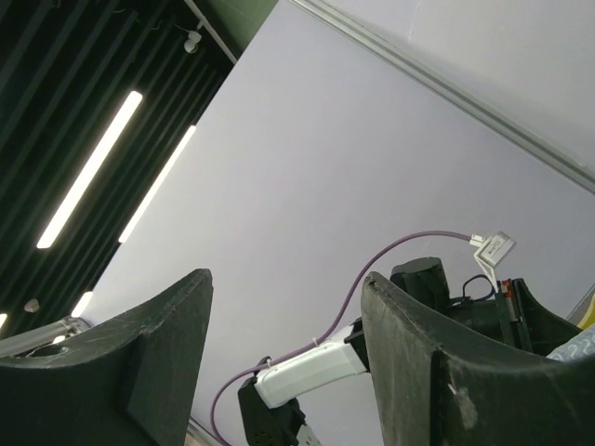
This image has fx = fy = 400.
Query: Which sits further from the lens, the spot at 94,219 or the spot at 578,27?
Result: The spot at 94,219
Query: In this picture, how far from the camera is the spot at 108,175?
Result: 268 cm
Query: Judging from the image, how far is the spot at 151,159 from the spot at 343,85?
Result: 235 cm
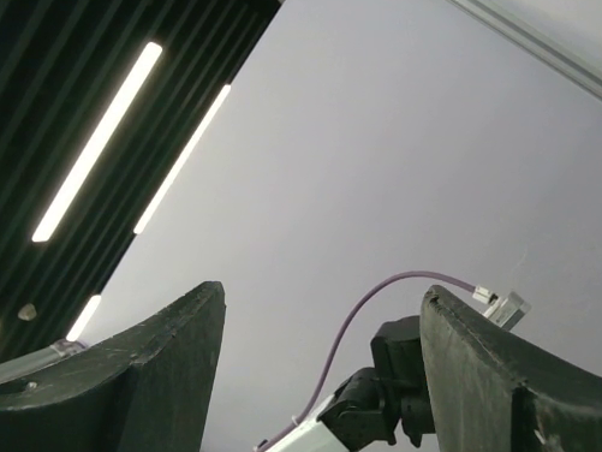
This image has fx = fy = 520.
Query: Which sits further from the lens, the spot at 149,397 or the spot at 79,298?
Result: The spot at 79,298
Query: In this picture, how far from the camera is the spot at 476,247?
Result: 90 cm
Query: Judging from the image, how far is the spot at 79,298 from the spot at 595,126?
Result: 316 cm
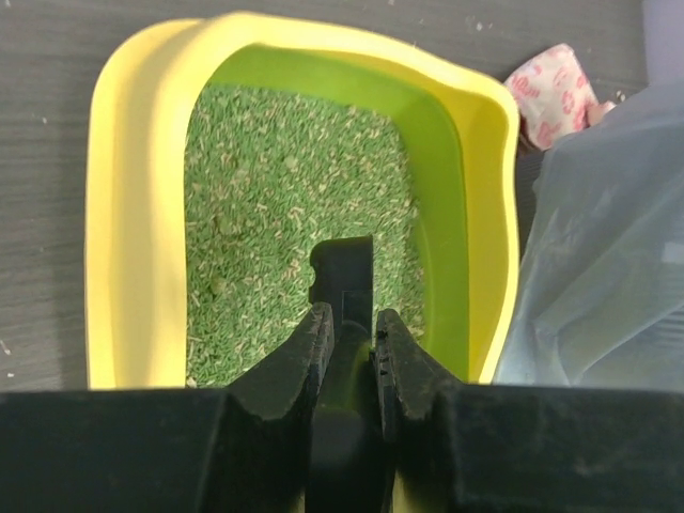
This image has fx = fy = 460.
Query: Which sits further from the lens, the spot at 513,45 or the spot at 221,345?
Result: The spot at 513,45
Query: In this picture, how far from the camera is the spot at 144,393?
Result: 4 cm
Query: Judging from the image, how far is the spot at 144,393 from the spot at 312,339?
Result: 7 cm
